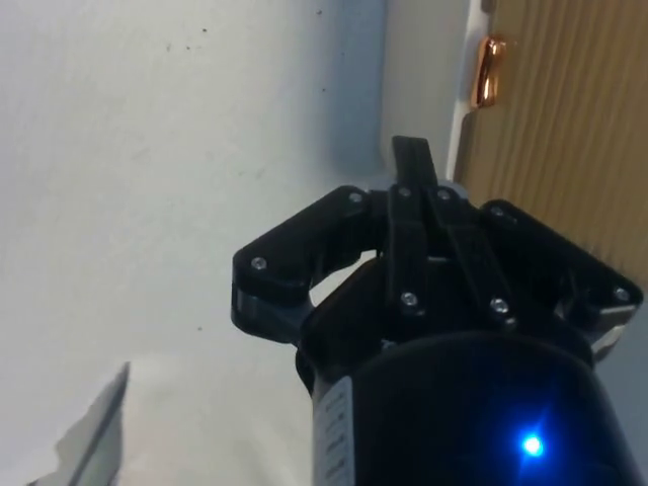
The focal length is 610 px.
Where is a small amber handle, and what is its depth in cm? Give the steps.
Position in the image: (491, 46)
Edge pixels: (481, 108), (494, 36)
Apparent size = √((494 - 481)² + (108 - 36)²) = 73 px
Actual size ≈ 4.3 cm
Distance from the camera = focal length · actual size / apparent size = 610 · 4.3 / 73 = 35.9 cm
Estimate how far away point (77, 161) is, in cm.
45.4
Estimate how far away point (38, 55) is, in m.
0.41
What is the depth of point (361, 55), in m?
0.50
